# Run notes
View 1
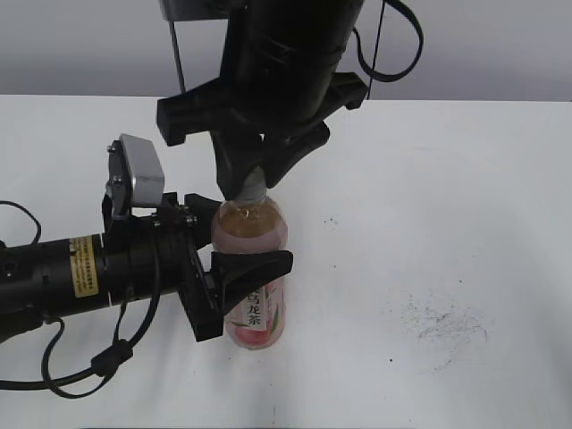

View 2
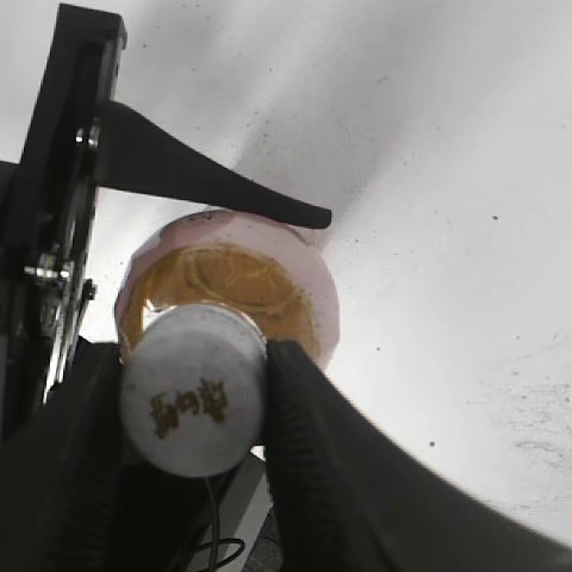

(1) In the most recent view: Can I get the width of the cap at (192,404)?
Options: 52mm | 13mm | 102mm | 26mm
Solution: 26mm
